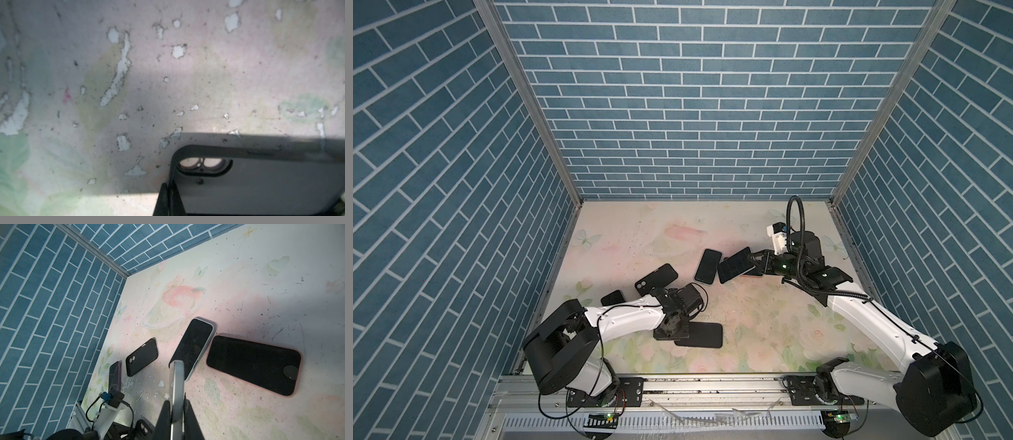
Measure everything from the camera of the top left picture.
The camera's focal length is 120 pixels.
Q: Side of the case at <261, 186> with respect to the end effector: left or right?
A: right
